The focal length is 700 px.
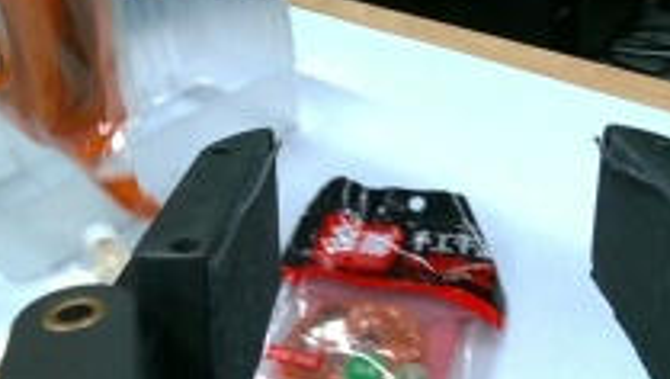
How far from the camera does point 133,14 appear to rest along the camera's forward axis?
51.5 cm

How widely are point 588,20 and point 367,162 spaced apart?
4.859 feet

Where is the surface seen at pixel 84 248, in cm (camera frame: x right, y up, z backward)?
(-13.9, -3.2, -40.4)

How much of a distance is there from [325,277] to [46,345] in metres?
0.274

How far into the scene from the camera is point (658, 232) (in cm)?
8.4

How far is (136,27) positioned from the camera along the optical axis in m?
0.519

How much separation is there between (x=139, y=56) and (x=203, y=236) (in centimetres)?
48.2

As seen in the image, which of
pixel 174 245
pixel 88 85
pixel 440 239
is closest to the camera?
pixel 174 245

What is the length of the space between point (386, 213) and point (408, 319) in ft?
0.235

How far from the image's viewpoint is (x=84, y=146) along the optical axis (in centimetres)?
21.5

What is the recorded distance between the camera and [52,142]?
219 mm

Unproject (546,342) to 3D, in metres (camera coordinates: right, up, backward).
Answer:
(0.093, -0.066, -0.306)

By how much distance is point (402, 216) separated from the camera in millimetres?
357

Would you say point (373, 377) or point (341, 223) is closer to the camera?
point (373, 377)

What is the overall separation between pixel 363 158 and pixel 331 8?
0.992 feet

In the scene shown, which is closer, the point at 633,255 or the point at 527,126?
the point at 633,255

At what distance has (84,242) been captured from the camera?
402mm

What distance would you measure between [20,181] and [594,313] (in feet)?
1.222

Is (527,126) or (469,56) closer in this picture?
(527,126)

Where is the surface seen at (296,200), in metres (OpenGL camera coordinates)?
(-0.022, -0.006, -0.420)

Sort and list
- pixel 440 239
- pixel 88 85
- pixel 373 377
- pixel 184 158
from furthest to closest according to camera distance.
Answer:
pixel 184 158 > pixel 440 239 > pixel 373 377 > pixel 88 85

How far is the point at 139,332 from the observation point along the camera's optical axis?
0.070 meters

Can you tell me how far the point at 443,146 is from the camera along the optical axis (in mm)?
448
